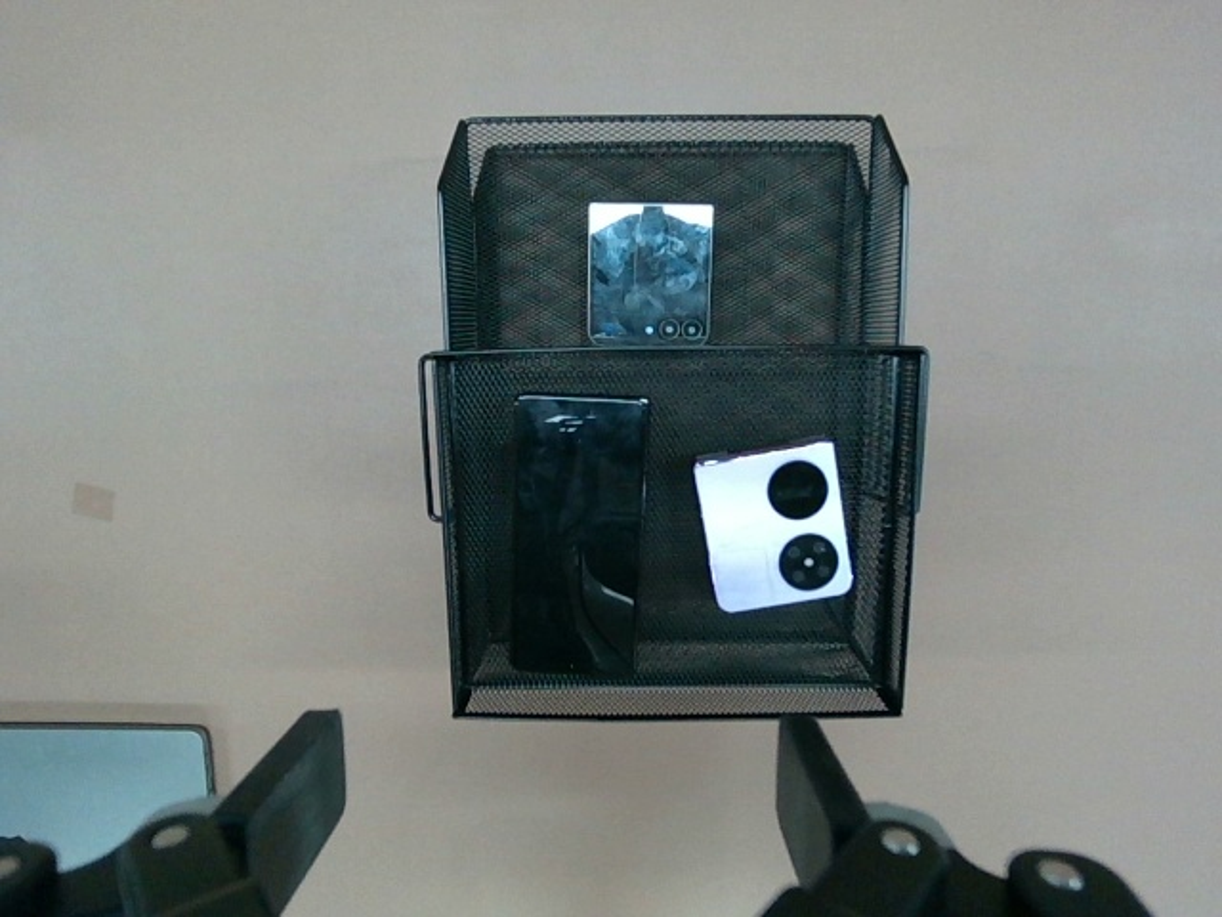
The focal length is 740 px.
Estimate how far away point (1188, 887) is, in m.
0.58
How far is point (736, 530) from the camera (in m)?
0.39
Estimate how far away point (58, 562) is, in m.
0.55
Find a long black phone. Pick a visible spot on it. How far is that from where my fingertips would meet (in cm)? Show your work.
Where the fingertips would meet: pixel (567, 730), depth: about 16.4 cm
Long black phone: pixel (579, 476), depth: about 39.3 cm
Ahead = object depth - fingertip depth = 39.3 - 16.4 = 22.9 cm
Right of the fingertips: about -0.8 cm
Down from the fingertips: about -5.2 cm
Distance = sqrt(ahead^2 + right^2 + down^2) = sqrt(22.9^2 + (-0.8)^2 + (-5.2)^2) = 23.5 cm
